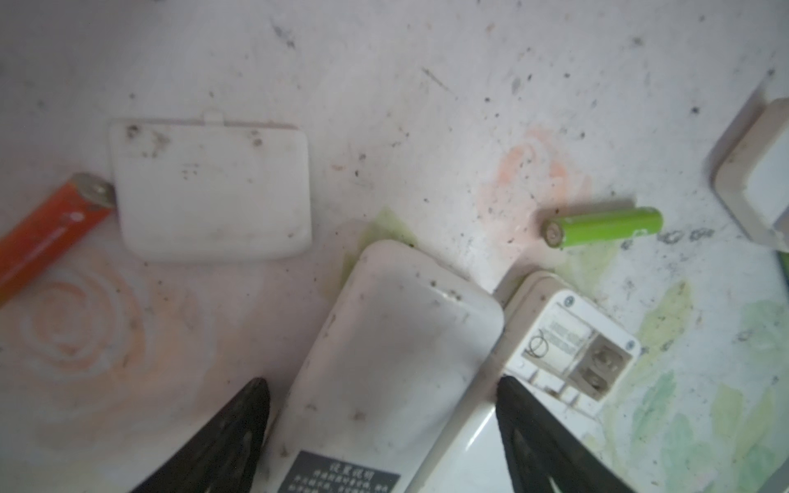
Q1. how far left-right is the orange battery relative to the hand
Report lengths in inches. Digits only. Use signs: + is left.
A1. 3

